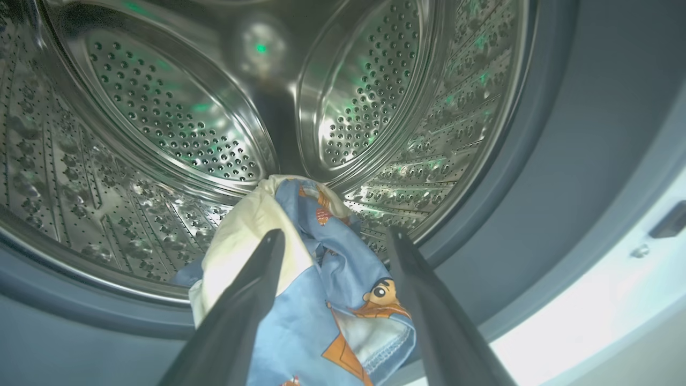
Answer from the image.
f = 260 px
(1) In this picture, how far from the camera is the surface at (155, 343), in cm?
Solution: 16.9 cm
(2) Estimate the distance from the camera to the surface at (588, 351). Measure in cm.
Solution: 15.2 cm
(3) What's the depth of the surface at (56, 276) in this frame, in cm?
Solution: 14.6 cm
